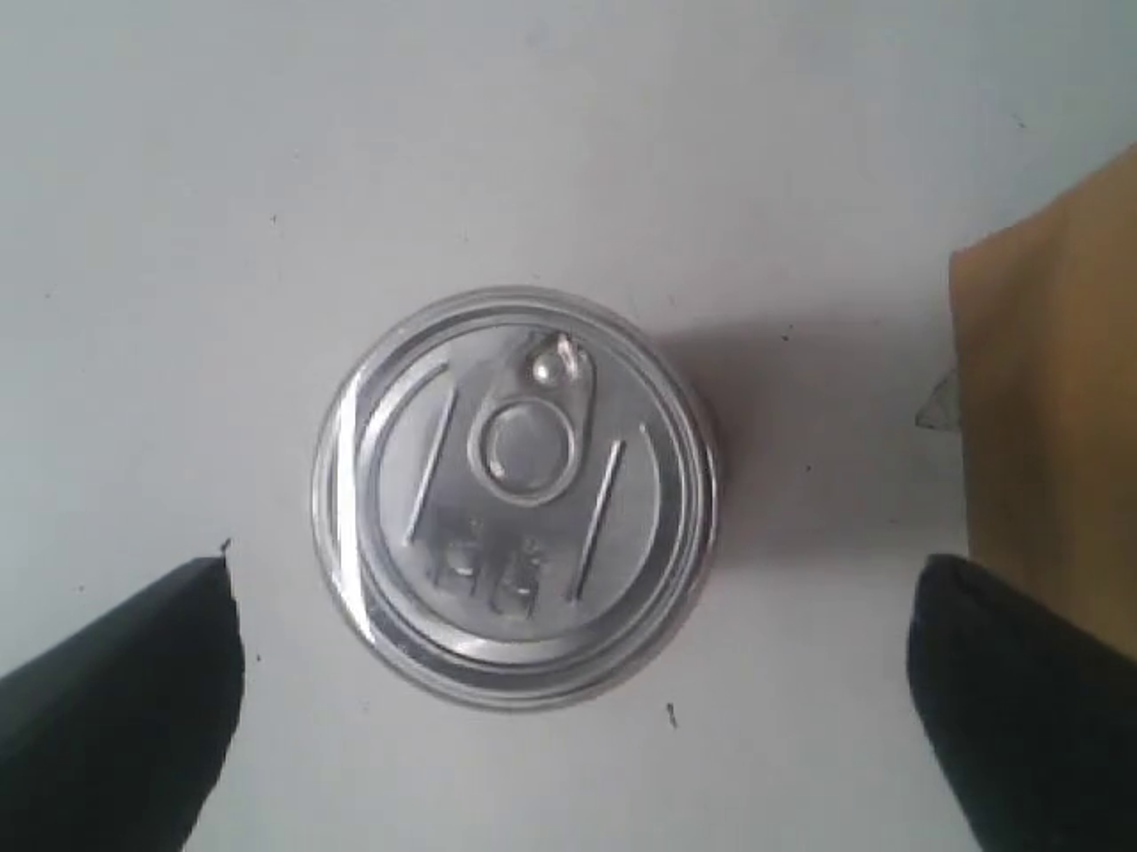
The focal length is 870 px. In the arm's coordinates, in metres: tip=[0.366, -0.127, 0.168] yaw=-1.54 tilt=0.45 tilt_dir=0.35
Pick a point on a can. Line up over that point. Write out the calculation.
Can: at (517, 499)
Going straight down, the gripper lands at: (602, 582)
Offset right in the picture: about -0.016 m
Offset up in the picture: about 0.013 m
Picture right, in the arm's axes = (cos(yaw), sin(yaw)) = (cos(-1.54), sin(-1.54)) = (0.031, -1.000)
Picture up, in the arm's axes = (-sin(yaw), cos(yaw)) = (1.000, 0.031)
Move = offset right * picture right + offset up * picture up = -0.016 * (0.031, -1.000) + 0.013 * (1.000, 0.031) = (0.013, 0.016) m
New position = tip + move = (0.366, -0.127) + (0.013, 0.016) = (0.379, -0.111) m
Length of the move = sqrt(0.013^2 + 0.016^2) = 0.021 m
Lined up already (within 0.02 m)? 0.021 >= 0.02, so no
